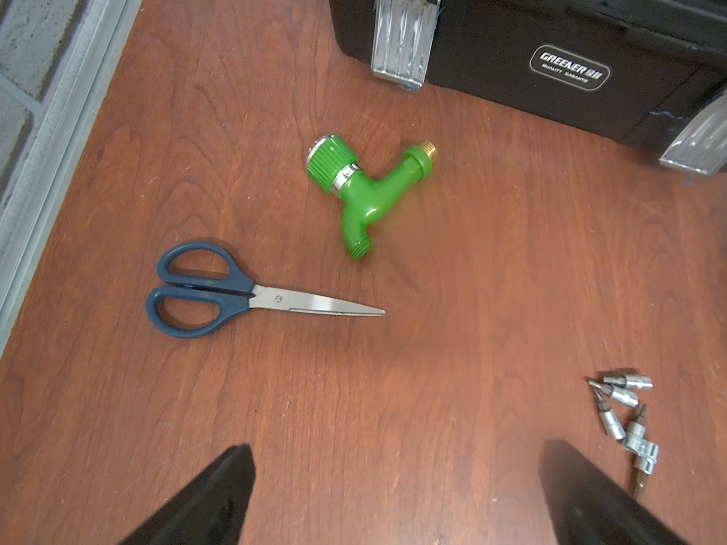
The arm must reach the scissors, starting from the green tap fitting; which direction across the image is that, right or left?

Left

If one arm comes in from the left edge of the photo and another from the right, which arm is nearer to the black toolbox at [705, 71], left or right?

Right

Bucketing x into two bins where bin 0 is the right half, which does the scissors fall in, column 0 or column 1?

Column 1

